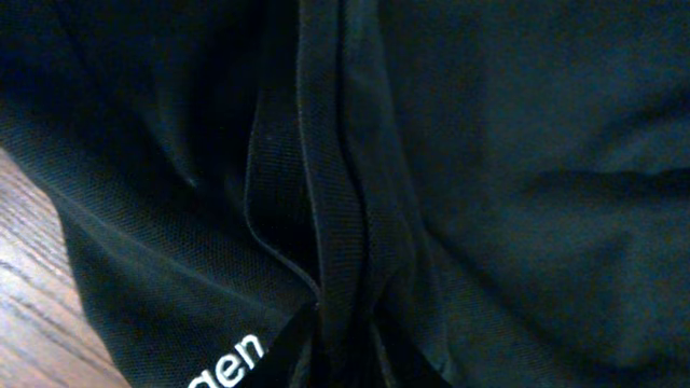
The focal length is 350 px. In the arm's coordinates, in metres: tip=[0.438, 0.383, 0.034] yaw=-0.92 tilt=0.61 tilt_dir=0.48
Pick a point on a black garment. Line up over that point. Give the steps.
Black garment: pixel (278, 264)
Where the gripper would land: (331, 303)
Gap right in the image ≈ -0.019 m
Gap up in the image ≈ 0.015 m
Image right, in the arm's axes = (cos(yaw), sin(yaw)) = (cos(-0.92), sin(-0.92)) = (0.606, -0.796)
Image up, in the arm's axes = (-sin(yaw), cos(yaw)) = (0.796, 0.606)
Move = gap right * image right + gap up * image up = -0.019 * (0.606, -0.796) + 0.015 * (0.796, 0.606) = (0.000, 0.024) m
Goal = tip + move = (0.438, 0.383) + (0.000, 0.024) = (0.438, 0.407) m
Length of the move = sqrt(0.000^2 + 0.024^2) = 0.024 m
Lined up before moving (within 0.02 m)? 0.024 >= 0.02, so no
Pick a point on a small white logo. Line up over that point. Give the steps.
Small white logo: pixel (231, 372)
Where the gripper would land: (331, 303)
Gap right in the image ≈ -0.035 m
Gap up in the image ≈ -0.023 m
Image right, in the arm's axes = (cos(yaw), sin(yaw)) = (cos(-0.92), sin(-0.92)) = (0.606, -0.796)
Image up, in the arm's axes = (-sin(yaw), cos(yaw)) = (0.796, 0.606)
Move = gap right * image right + gap up * image up = -0.035 * (0.606, -0.796) + (-0.023) * (0.796, 0.606) = (-0.040, 0.014) m
Goal = tip + move = (0.438, 0.383) + (-0.040, 0.014) = (0.398, 0.397) m
Length of the move = sqrt((-0.040)^2 + 0.014^2) = 0.042 m
Lined up before moving (within 0.02 m)? 0.042 >= 0.02, so no
